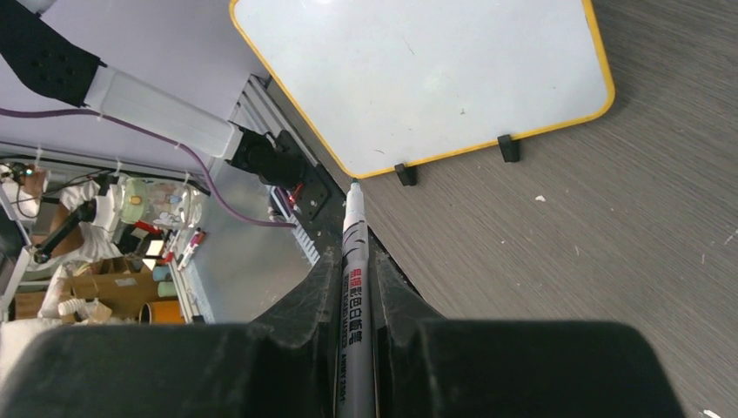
the spot at (122, 23) z distance from camera (mm) ... 662
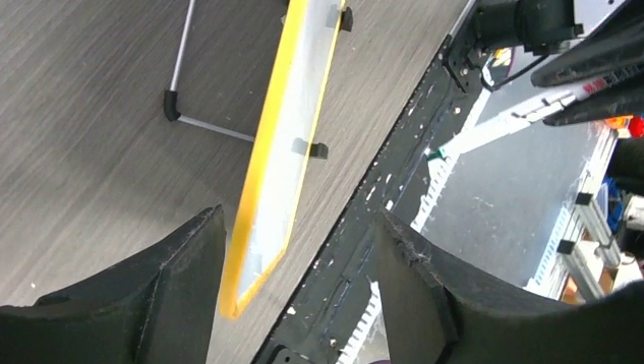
the spot at (530, 22) z distance from camera (mm) ... 551
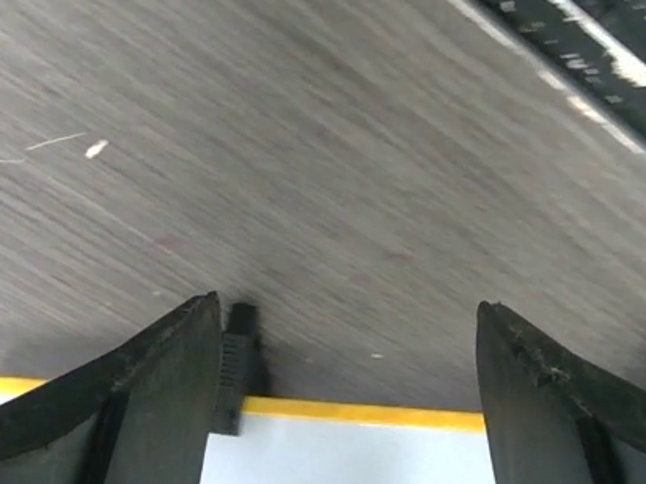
the spot at (596, 134) z distance from camera (mm) ... 174
